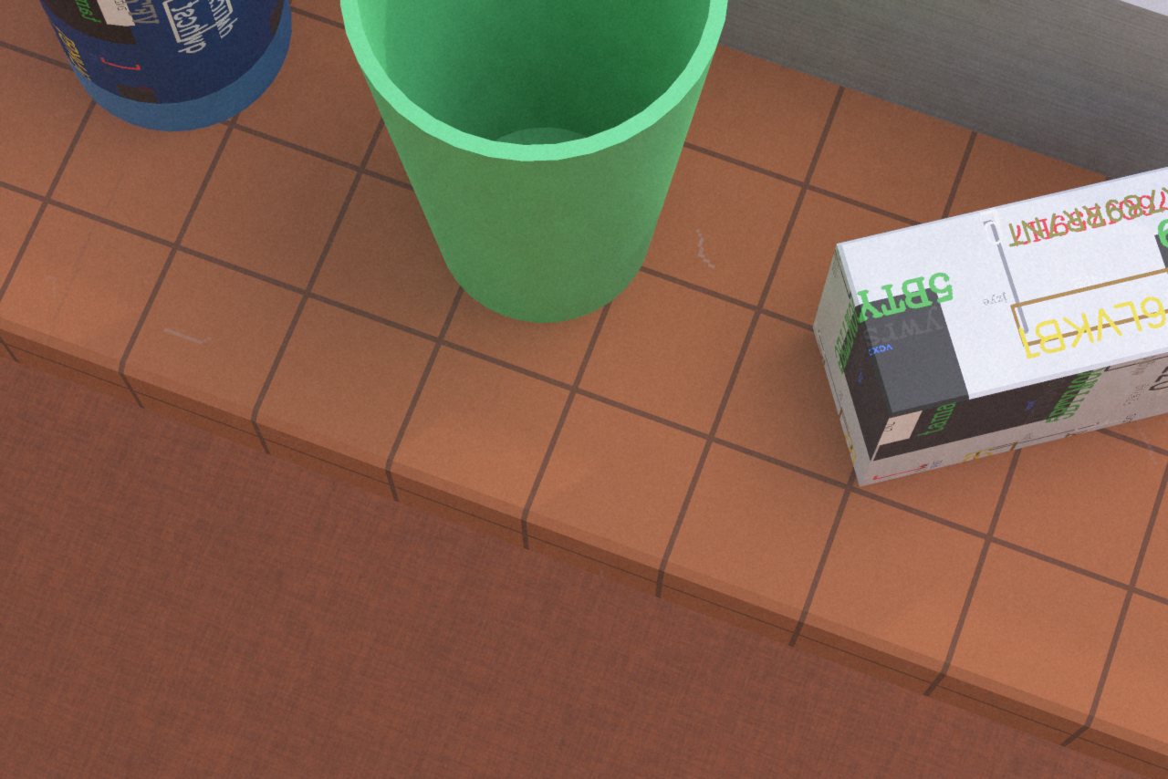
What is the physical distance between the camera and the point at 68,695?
1.362 metres

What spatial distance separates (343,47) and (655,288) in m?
0.092

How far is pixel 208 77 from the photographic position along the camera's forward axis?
0.499 metres

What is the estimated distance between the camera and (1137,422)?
499mm

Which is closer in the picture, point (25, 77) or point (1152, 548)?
point (1152, 548)

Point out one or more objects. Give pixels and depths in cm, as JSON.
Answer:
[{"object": "cup", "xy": [535, 90], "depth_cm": 50.1}]

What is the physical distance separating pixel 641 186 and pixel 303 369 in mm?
106

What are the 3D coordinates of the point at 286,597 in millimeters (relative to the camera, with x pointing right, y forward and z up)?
(-178, 1381, -124)

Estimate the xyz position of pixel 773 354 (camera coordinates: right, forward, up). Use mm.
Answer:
(41, 504, 8)

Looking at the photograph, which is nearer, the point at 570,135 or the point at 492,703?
the point at 570,135

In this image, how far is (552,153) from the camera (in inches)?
15.59

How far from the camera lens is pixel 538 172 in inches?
15.84

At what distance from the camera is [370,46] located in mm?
411

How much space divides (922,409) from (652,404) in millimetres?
74

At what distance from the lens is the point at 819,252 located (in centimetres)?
51.1

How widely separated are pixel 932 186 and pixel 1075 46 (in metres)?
0.057

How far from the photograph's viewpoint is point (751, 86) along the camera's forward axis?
52.3 cm

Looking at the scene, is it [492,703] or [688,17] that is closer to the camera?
[688,17]
